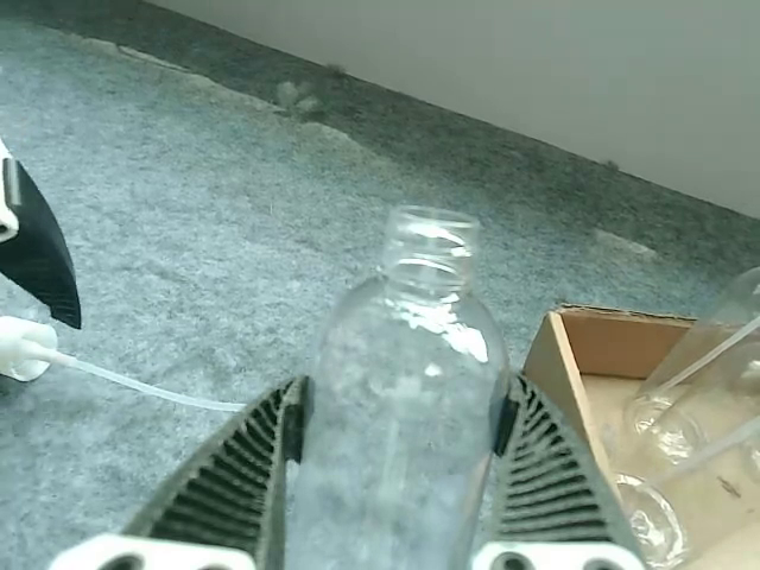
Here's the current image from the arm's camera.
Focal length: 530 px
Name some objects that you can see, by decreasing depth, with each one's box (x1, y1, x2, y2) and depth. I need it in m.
- cardboard box: [524, 306, 760, 570]; 0.258 m
- white pump dispenser: [0, 316, 243, 412]; 0.217 m

